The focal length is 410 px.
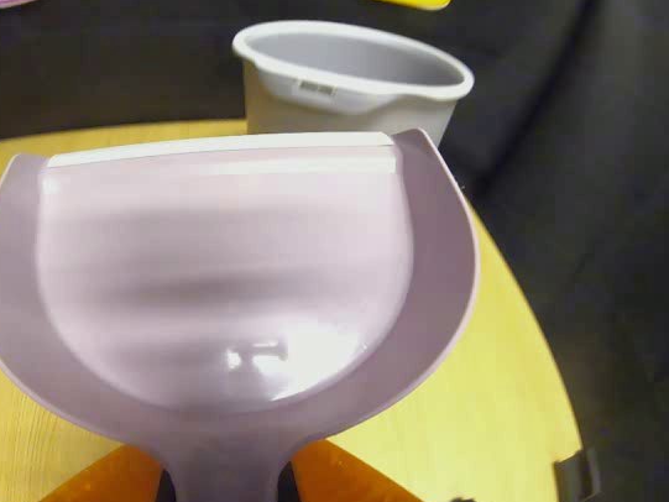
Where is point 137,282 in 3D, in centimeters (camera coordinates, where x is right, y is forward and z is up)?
(-8.1, 14.9, -1.5)

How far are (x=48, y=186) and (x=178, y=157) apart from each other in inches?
2.63

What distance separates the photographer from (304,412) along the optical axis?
134 mm

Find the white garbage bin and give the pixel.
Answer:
(349,77)

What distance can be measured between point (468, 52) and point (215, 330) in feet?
2.300

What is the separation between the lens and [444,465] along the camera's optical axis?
35.8cm

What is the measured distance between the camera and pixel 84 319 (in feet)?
0.450

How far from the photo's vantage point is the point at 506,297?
0.532m

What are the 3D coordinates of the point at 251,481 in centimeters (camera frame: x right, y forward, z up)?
(-1.9, 9.6, -7.7)

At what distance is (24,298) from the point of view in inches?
4.82

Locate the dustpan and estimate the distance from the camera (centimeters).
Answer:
(225, 293), 15.6 centimeters

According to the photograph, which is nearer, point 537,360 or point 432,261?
point 432,261

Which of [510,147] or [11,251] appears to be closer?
[11,251]

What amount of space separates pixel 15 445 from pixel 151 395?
13.17 inches

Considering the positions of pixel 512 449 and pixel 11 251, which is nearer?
pixel 11 251

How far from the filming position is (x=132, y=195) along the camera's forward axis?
157 mm

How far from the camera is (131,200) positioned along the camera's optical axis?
0.512 feet

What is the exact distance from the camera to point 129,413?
0.116 metres

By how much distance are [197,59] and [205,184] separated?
0.512 metres
